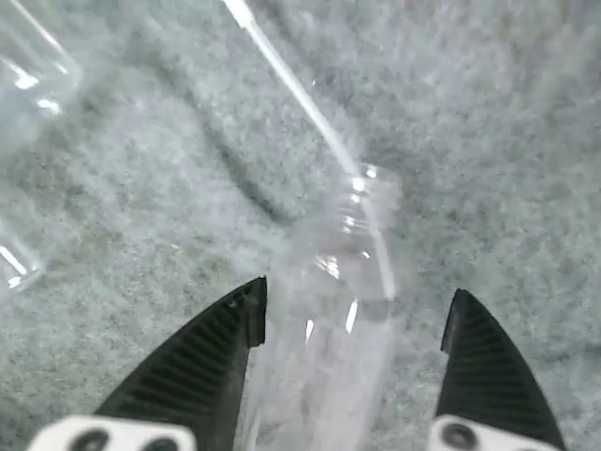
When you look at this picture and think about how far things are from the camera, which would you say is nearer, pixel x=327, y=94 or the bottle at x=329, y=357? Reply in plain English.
pixel x=327, y=94
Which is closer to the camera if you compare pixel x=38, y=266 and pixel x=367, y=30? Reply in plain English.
Pixel x=367, y=30 is the nearer one.
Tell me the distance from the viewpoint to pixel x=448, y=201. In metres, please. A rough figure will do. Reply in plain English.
Depth: 0.14 metres.
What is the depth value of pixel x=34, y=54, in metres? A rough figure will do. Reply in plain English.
That's 0.12 metres.
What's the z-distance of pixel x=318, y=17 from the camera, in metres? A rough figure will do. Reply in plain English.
0.12 metres, roughly.
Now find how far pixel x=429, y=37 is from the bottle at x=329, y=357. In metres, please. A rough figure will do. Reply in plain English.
Around 0.11 metres, point to point.
